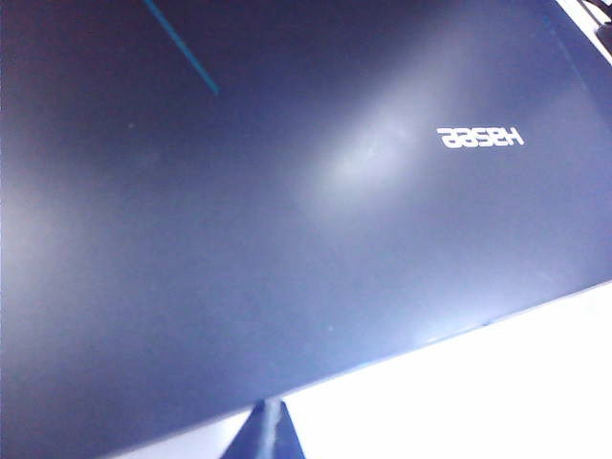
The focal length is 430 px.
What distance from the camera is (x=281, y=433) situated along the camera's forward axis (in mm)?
80

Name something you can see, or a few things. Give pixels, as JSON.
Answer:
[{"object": "lid", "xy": [288, 239]}]

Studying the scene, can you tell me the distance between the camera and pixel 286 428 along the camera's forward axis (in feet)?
0.266

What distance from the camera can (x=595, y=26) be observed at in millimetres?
399
